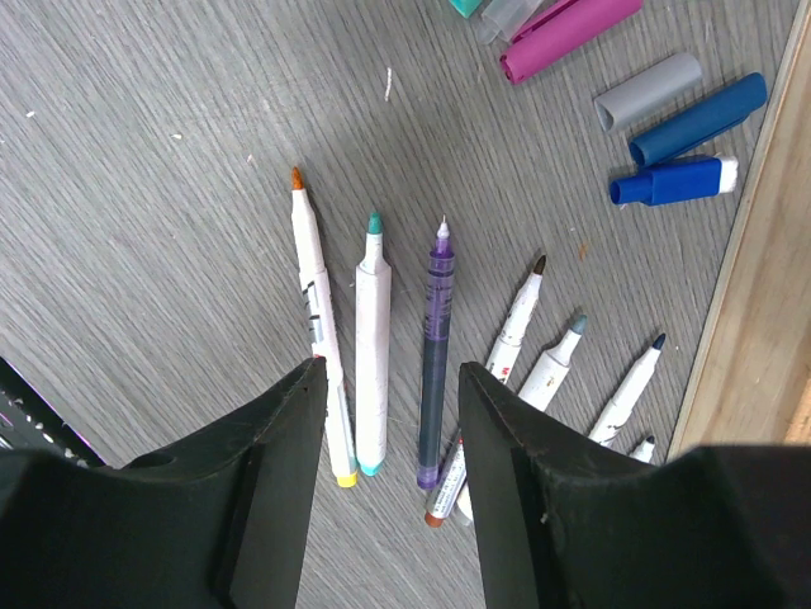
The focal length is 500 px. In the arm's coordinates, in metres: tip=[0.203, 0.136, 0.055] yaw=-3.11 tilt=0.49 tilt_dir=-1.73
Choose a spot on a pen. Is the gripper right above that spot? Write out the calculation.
Pen: pixel (313, 279)
Spot straight below the gripper: (382, 317)
Offset right in the image ≈ -0.025 m
Offset up in the image ≈ 0.015 m
Image right, in the arm's axes = (cos(yaw), sin(yaw)) = (cos(-3.11), sin(-3.11)) = (-1.000, -0.032)
Image up, in the arm's axes = (-sin(yaw), cos(yaw)) = (0.032, -1.000)
Move = offset right × image right + offset up × image up = -0.025 × (-1.000, -0.032) + 0.015 × (0.032, -1.000) = (0.025, -0.014) m
New position = tip + move = (0.203, 0.136) + (0.025, -0.014) = (0.228, 0.122) m
Distance to move = √(0.025² + (-0.014)²) = 0.029 m
Lined up (within 0.02 m)? 0.029 ≥ 0.02, so no
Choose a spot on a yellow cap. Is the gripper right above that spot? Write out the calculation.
Yellow cap: pixel (345, 481)
Spot straight below the gripper: (382, 317)
Offset right in the image ≈ -0.017 m
Offset up in the image ≈ -0.078 m
Image right, in the arm's axes = (cos(yaw), sin(yaw)) = (cos(-3.11), sin(-3.11)) = (-1.000, -0.032)
Image up, in the arm's axes = (-sin(yaw), cos(yaw)) = (0.032, -1.000)
Move = offset right × image right + offset up × image up = -0.017 × (-1.000, -0.032) + (-0.078) × (0.032, -1.000) = (0.015, 0.079) m
New position = tip + move = (0.203, 0.136) + (0.015, 0.079) = (0.218, 0.215) m
Distance to move = √(0.015² + 0.079²) = 0.080 m
Lined up (within 0.02 m)? 0.080 ≥ 0.02, so no
